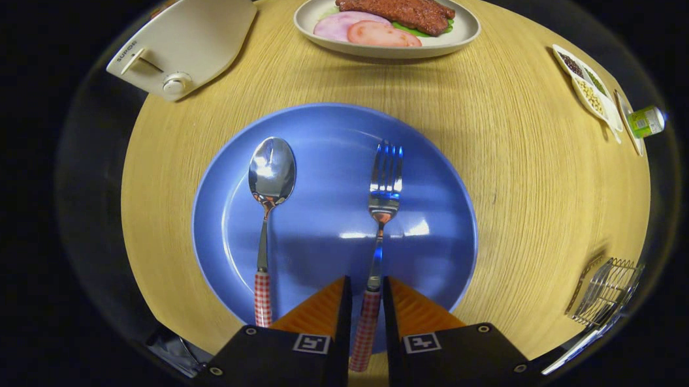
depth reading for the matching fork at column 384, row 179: 5 inches.
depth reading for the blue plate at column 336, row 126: 6 inches.
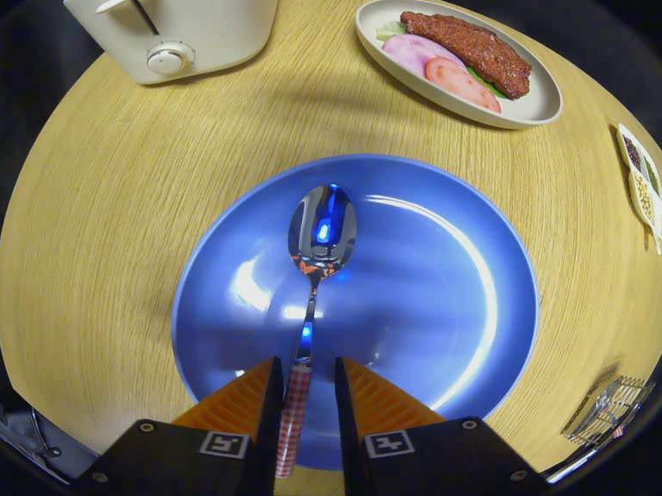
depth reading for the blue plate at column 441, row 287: 6 inches.
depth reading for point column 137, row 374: 6 inches.
